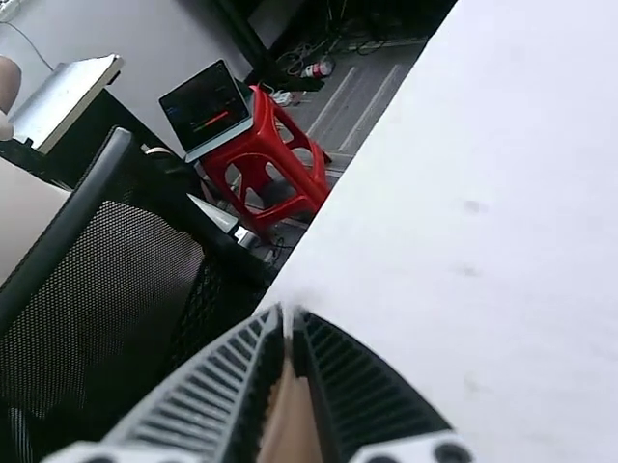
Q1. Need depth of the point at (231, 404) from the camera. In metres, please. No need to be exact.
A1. 0.09

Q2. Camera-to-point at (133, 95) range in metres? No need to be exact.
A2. 1.99

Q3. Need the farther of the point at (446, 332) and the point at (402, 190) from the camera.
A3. point at (402, 190)

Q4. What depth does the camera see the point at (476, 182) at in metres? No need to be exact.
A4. 0.38

